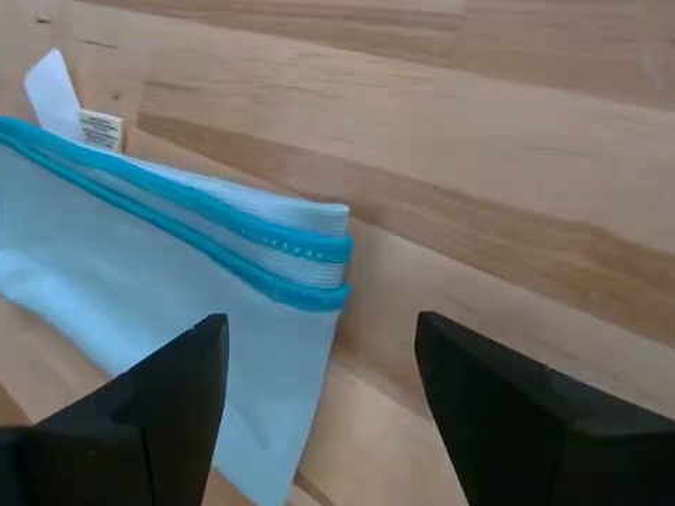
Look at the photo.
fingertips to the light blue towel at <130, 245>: 0.110 m
